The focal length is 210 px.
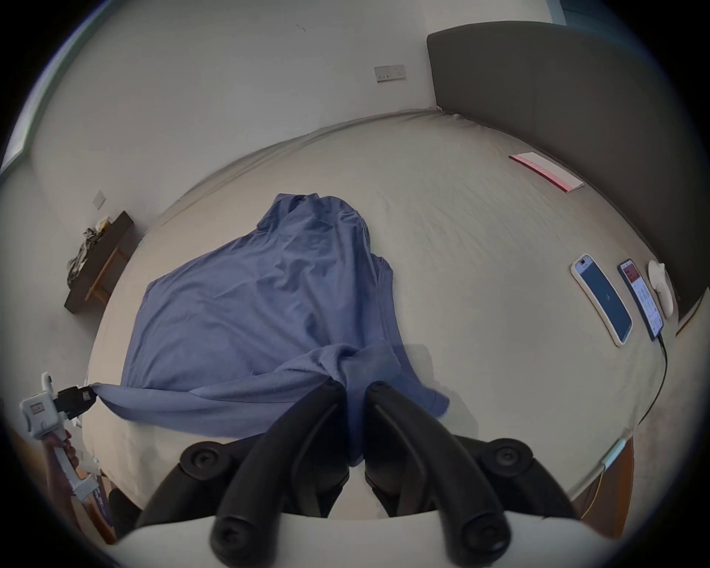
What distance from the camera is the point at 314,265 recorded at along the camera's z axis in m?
0.292

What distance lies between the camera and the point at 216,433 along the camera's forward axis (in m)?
0.177

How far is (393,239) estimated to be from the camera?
1.036 feet

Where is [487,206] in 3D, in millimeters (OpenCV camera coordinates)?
(244, -143, 318)

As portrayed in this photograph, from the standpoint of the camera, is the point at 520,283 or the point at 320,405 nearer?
the point at 320,405

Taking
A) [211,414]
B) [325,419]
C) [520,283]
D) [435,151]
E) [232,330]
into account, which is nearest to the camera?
[325,419]

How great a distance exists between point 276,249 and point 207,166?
3.807 ft

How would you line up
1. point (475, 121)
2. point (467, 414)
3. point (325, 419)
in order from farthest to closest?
point (475, 121)
point (467, 414)
point (325, 419)

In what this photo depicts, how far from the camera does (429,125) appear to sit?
679mm

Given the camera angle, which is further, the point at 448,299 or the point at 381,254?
the point at 381,254

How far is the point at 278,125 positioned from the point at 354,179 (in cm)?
87.3

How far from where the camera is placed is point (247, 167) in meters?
0.828

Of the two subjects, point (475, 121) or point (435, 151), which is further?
point (475, 121)

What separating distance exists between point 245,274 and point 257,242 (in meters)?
0.080

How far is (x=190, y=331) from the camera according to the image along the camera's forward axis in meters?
0.294

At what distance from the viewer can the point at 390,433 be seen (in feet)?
0.210

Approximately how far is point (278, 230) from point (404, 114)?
3.337ft

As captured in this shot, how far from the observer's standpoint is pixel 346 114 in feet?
3.043

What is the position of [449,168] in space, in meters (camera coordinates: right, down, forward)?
(0.227, -0.276, 0.420)

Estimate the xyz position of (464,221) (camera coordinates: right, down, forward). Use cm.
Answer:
(18.0, -10.4, 30.7)

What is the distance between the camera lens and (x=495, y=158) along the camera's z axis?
0.427 meters

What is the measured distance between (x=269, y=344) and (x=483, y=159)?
63.7 cm

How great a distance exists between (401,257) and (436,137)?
58.6 cm
